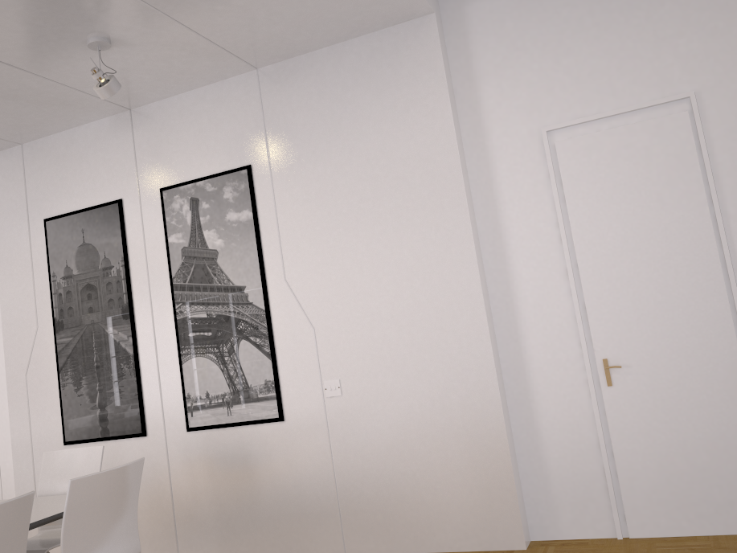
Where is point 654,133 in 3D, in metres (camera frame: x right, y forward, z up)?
(1.67, 4.14, 0.83)

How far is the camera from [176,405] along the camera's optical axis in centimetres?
513

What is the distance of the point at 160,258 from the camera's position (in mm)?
5227

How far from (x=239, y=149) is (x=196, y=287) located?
1.03 metres

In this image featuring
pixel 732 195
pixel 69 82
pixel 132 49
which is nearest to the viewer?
pixel 732 195

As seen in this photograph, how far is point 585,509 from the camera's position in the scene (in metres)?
4.25

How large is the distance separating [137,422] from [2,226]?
208 cm

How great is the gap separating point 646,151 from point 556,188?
546mm

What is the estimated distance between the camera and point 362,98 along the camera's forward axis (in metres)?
4.67

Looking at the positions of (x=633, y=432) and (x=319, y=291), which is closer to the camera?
(x=633, y=432)

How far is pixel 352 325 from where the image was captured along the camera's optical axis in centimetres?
465

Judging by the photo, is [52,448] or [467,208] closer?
[467,208]

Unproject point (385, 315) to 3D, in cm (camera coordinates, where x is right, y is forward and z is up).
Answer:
(11, 457, -25)

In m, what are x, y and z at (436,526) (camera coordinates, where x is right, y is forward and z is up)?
(0.41, 4.40, -1.52)

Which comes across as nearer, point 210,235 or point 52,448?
point 210,235

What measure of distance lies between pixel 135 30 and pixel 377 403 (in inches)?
107

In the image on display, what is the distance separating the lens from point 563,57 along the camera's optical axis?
4.37 metres

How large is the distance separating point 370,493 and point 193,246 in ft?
6.91

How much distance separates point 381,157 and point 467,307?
1.12 m

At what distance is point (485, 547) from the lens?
169 inches

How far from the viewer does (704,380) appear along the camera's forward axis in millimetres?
4014

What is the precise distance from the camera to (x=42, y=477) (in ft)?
14.4

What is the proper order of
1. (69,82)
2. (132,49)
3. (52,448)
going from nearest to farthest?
(132,49), (69,82), (52,448)
